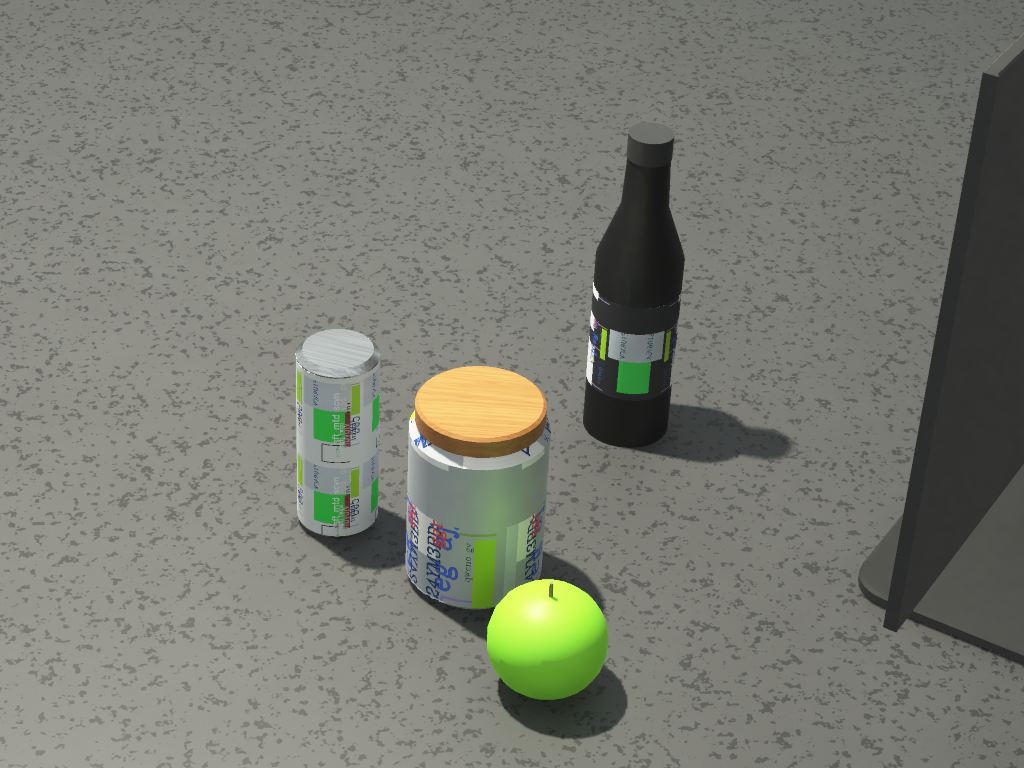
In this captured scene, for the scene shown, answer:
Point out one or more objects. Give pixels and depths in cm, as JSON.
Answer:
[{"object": "bottle", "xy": [636, 301], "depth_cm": 151.7}, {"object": "jar", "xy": [476, 486], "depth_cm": 137.2}]

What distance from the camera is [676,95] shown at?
203.1 centimetres

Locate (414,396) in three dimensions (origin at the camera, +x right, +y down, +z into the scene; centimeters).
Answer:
(-7.0, 0.9, 162.5)

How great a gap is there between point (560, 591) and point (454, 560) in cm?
8.8

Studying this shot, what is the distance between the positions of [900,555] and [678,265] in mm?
362

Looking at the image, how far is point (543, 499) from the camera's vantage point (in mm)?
1415

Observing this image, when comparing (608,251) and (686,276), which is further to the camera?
(686,276)

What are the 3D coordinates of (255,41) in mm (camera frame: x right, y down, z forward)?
(-235, -313, 2082)

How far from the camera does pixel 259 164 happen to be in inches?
74.53

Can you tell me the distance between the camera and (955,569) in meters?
1.47

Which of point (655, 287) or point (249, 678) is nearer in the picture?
point (249, 678)

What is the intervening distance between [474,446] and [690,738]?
215 millimetres

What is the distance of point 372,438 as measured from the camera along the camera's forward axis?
145.2 cm

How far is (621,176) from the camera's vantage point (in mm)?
1904

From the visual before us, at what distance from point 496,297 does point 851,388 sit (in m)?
0.28

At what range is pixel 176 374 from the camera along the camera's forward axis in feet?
5.36

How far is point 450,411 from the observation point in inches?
54.30

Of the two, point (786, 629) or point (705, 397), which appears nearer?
point (786, 629)
